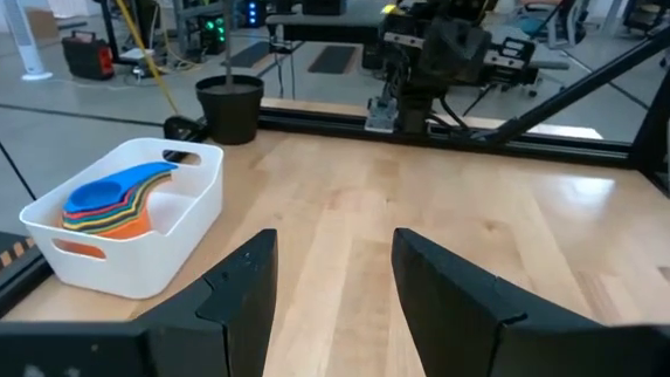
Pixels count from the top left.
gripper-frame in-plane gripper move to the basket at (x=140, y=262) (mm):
left 156 and down 128
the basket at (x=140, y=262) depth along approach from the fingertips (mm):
204
